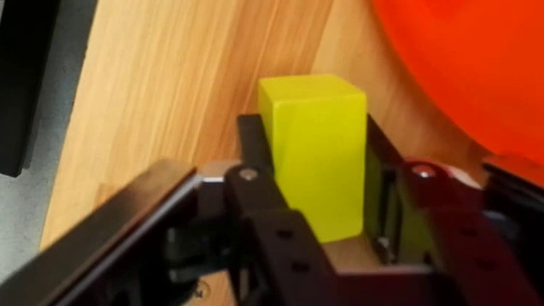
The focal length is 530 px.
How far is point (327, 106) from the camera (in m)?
0.148
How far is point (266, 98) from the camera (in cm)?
15.7
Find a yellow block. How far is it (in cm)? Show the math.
Position in the image: (312, 106)
Edge pixels: (273, 161), (363, 155)
Span in pixels = √((363 − 273)² + (161 − 155)²) = 90 px
Physical span ≈ 2.6 cm
Distance = focal length × physical span / span in pixels = 530 × 2.6 / 90 = 15.3 cm
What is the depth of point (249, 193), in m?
0.117
